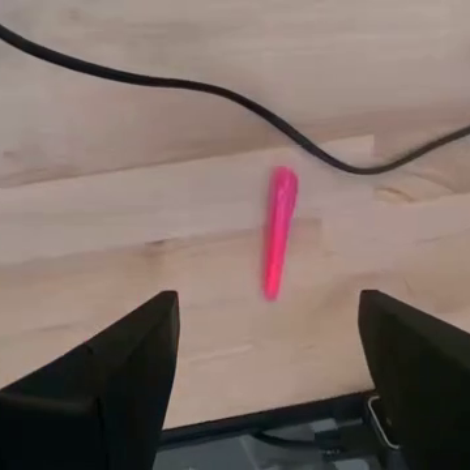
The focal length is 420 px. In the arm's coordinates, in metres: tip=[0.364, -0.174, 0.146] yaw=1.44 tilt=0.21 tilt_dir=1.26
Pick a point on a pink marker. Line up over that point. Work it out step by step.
Pink marker: at (278, 229)
Going straight down, the gripper lands at: (199, 175)
Error right in the image ≈ 0.047 m
Error up in the image ≈ -0.034 m
Image right, in the arm's axes = (cos(yaw), sin(yaw)) = (cos(1.44), sin(1.44)) = (0.130, 0.991)
Image up, in the arm's axes = (-sin(yaw), cos(yaw)) = (-0.991, 0.130)
Move = error right × image right + error up × image up = 0.047 × (0.130, 0.991) + (-0.034) × (-0.991, 0.130) = (0.040, 0.042) m
Target = tip + move = (0.364, -0.174) + (0.040, 0.042) = (0.404, -0.132) m
Distance to move = √(0.040² + 0.042²) = 0.058 m
Already lined up (within 0.02 m)? 0.058 ≥ 0.02, so no
